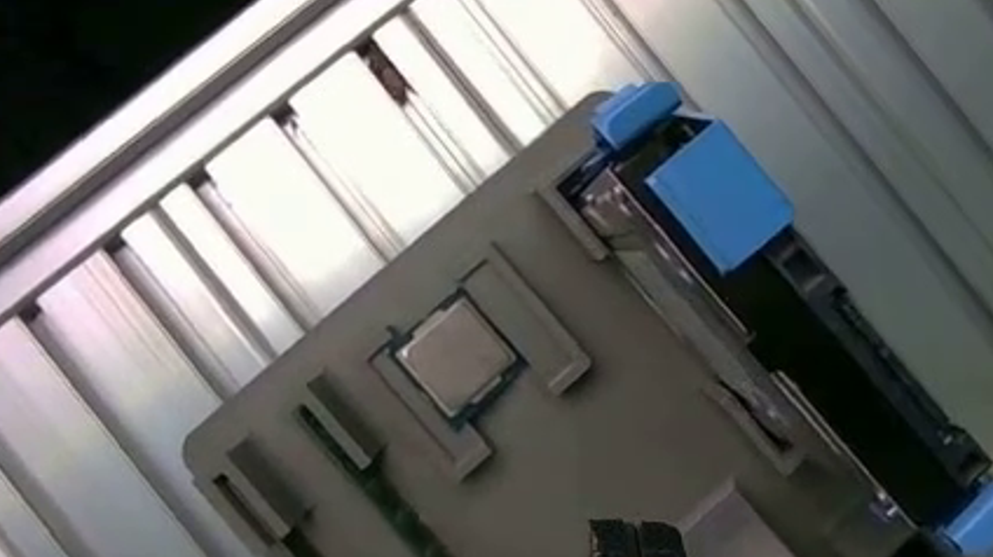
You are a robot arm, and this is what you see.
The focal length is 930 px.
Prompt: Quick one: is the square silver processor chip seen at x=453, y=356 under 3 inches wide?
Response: yes

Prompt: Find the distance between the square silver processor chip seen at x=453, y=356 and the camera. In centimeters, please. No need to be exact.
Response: roughly 33 centimeters

